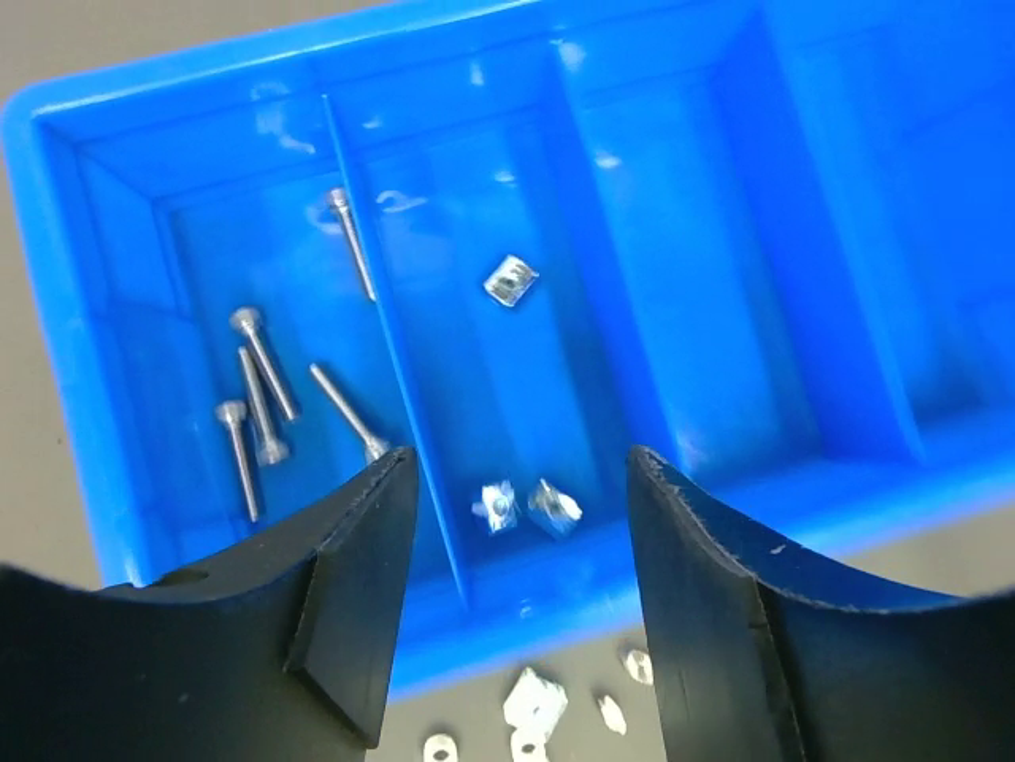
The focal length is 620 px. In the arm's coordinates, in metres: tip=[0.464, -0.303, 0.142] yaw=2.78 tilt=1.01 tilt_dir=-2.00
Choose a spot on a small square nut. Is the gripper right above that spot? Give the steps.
Small square nut: pixel (513, 277)
Where the gripper would land: (494, 464)
Offset right in the picture ≈ 0.007 m
Offset up in the picture ≈ 0.078 m
Picture right, in the arm's axes = (cos(yaw), sin(yaw)) = (cos(2.78), sin(2.78)) = (-0.935, 0.354)
Picture up, in the arm's axes = (-sin(yaw), cos(yaw)) = (-0.354, -0.935)
Move = offset right × picture right + offset up × picture up = 0.007 × (-0.935, 0.354) + 0.078 × (-0.354, -0.935) = (-0.034, -0.070) m
New position = tip + move = (0.464, -0.303) + (-0.034, -0.070) = (0.430, -0.373) m
Length of the move = √((-0.034)² + (-0.070)²) = 0.078 m
Lined up (within 0.02 m)? 0.078 ≥ 0.02, so no
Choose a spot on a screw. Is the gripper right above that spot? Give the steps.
Screw: pixel (245, 318)
Where the gripper would land: (494, 464)
Offset right in the picture ≈ -0.102 m
Offset up in the picture ≈ 0.058 m
Picture right, in the arm's axes = (cos(yaw), sin(yaw)) = (cos(2.78), sin(2.78)) = (-0.935, 0.354)
Picture up, in the arm's axes = (-sin(yaw), cos(yaw)) = (-0.354, -0.935)
Move = offset right × picture right + offset up × picture up = -0.102 × (-0.935, 0.354) + 0.058 × (-0.354, -0.935) = (0.075, -0.090) m
New position = tip + move = (0.464, -0.303) + (0.075, -0.090) = (0.539, -0.393) m
Length of the move = √(0.075² + (-0.090)²) = 0.117 m
Lined up (within 0.02 m)? 0.117 ≥ 0.02, so no
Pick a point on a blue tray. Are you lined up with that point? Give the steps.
Blue tray: pixel (755, 194)
Where the gripper would land: (494, 464)
Offset right in the picture ≈ 0.111 m
Offset up in the picture ≈ 0.114 m
Picture right, in the arm's axes = (cos(yaw), sin(yaw)) = (cos(2.78), sin(2.78)) = (-0.935, 0.354)
Picture up, in the arm's axes = (-sin(yaw), cos(yaw)) = (-0.354, -0.935)
Move = offset right × picture right + offset up × picture up = 0.111 × (-0.935, 0.354) + 0.114 × (-0.354, -0.935) = (-0.144, -0.067) m
New position = tip + move = (0.464, -0.303) + (-0.144, -0.067) = (0.320, -0.370) m
Length of the move = √((-0.144)² + (-0.067)²) = 0.159 m
Lined up (within 0.02 m)? 0.159 ≥ 0.02, so no
